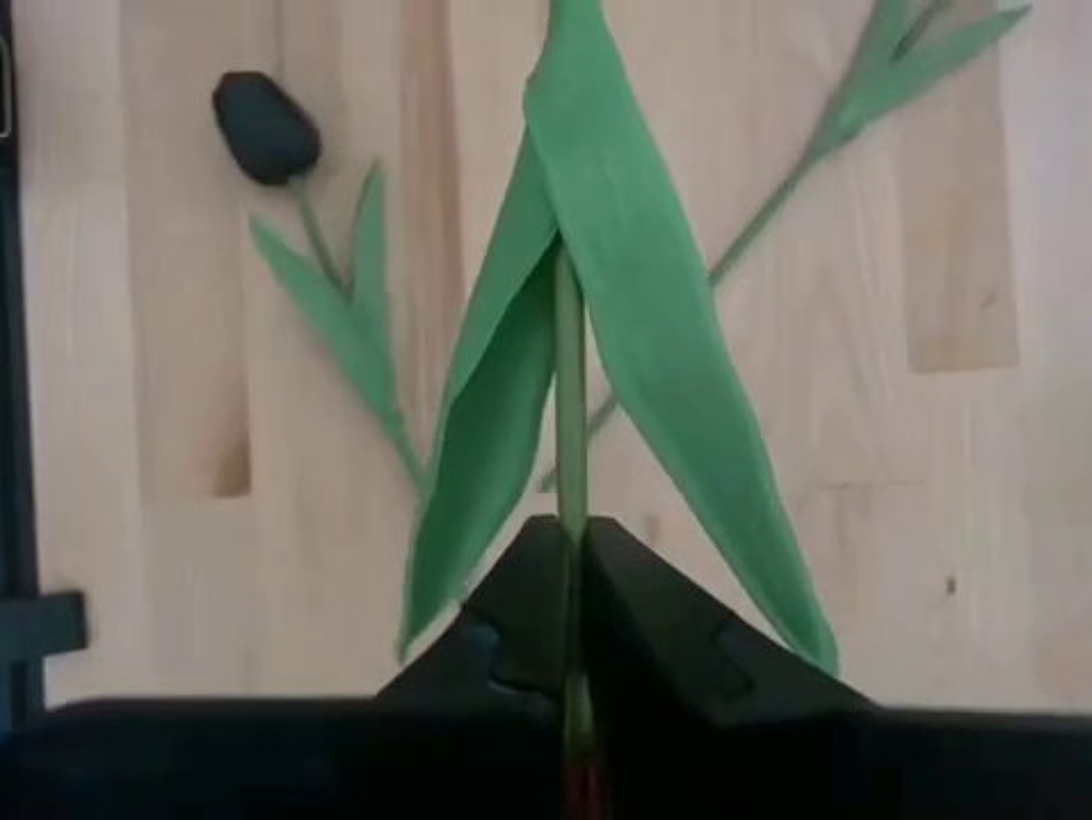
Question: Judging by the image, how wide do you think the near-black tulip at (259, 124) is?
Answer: 3.1cm

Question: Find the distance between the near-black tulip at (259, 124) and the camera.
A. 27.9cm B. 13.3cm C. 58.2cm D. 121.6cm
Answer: A. 27.9cm

